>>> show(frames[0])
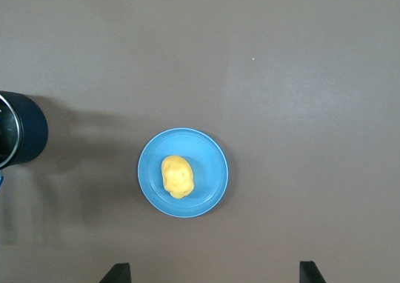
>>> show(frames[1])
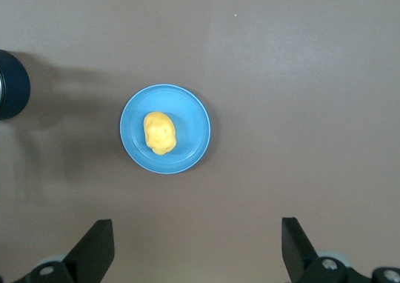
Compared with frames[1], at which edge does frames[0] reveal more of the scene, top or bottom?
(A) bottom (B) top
B
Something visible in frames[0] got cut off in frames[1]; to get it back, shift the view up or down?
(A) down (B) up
B
